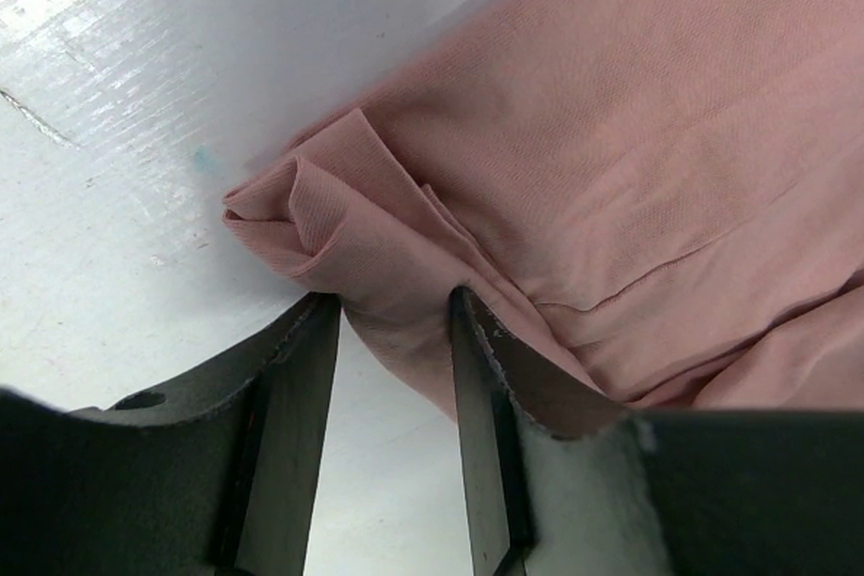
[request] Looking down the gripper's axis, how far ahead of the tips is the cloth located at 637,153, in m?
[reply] 0.027 m.
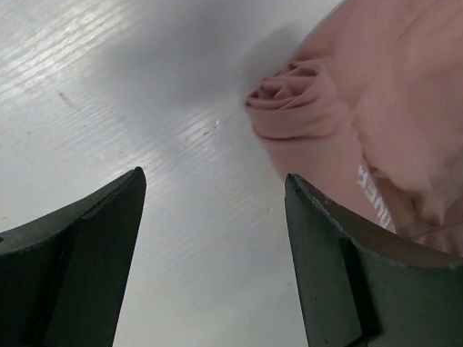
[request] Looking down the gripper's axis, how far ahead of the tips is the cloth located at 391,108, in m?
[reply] 0.097 m.
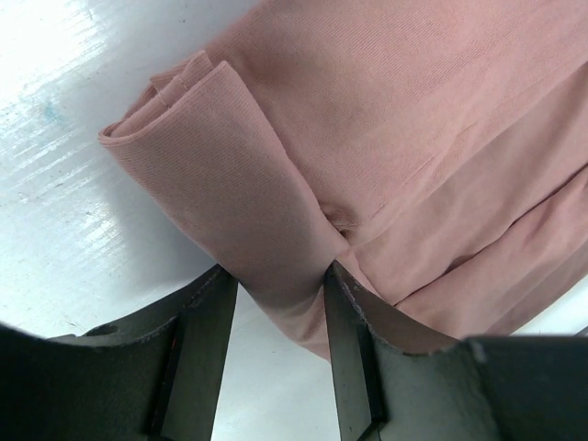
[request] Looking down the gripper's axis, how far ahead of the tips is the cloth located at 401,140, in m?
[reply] 0.032 m.
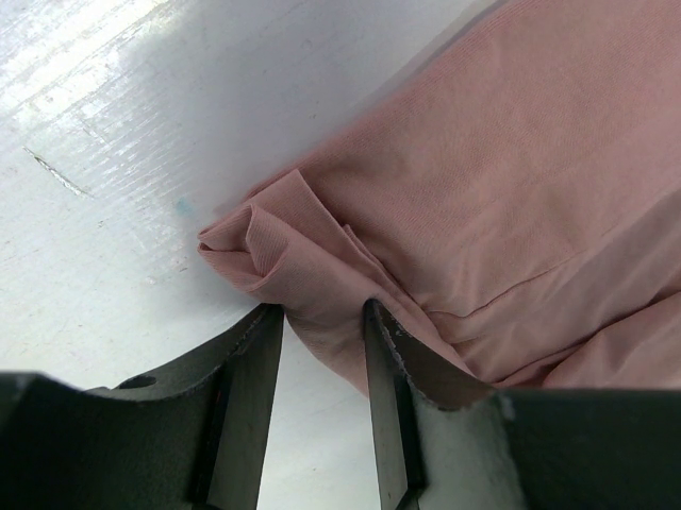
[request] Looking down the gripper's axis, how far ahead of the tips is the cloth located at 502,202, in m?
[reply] 0.026 m.
